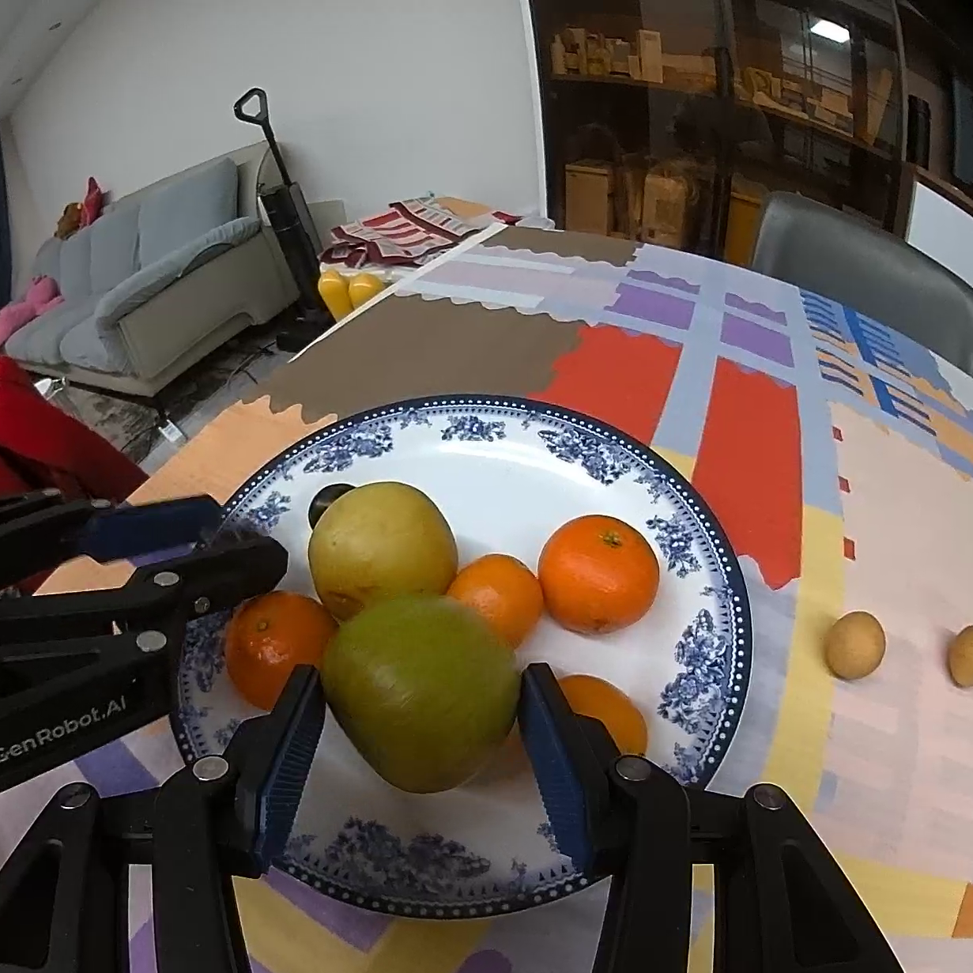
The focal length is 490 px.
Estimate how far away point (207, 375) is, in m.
1.827
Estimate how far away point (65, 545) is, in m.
0.133
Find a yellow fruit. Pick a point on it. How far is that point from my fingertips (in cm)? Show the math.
Where the fingertips would meet: pixel (425, 679), depth ≈ 12.9 cm
Yellow fruit: pixel (381, 551), depth ≈ 14.2 cm
Forward = object depth - fingertip depth = 14.2 - 12.9 = 1.3 cm
Right of the fingertips ≈ -1.3 cm
Down from the fingertips ≈ -3.5 cm
Straight-line distance = √(forward² + right² + down²) = √(1.3² + (-1.3)² + (-3.5)²) = 4.0 cm
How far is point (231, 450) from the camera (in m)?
0.255
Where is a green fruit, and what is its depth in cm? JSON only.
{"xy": [422, 690], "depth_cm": 9.0}
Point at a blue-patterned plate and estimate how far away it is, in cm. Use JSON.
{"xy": [712, 570], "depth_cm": 15.7}
